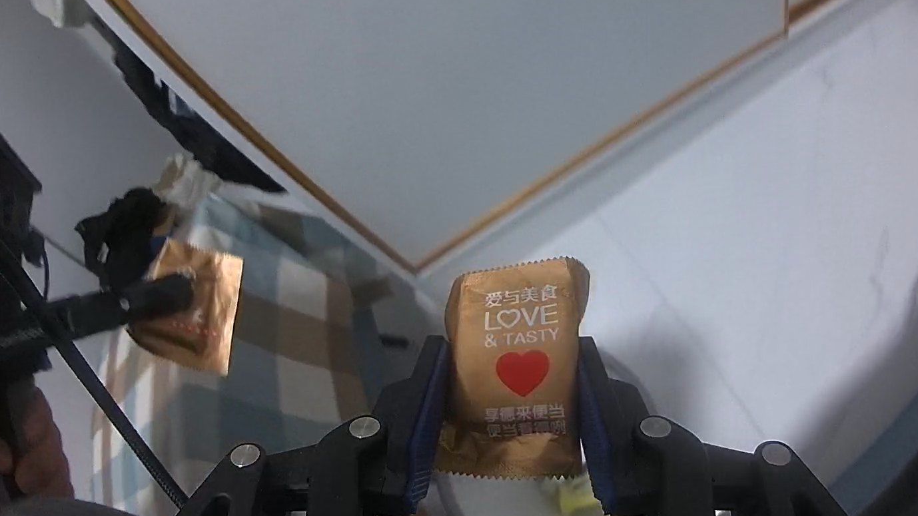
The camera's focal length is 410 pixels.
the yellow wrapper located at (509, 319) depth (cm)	12.0
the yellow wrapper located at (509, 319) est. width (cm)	3.6
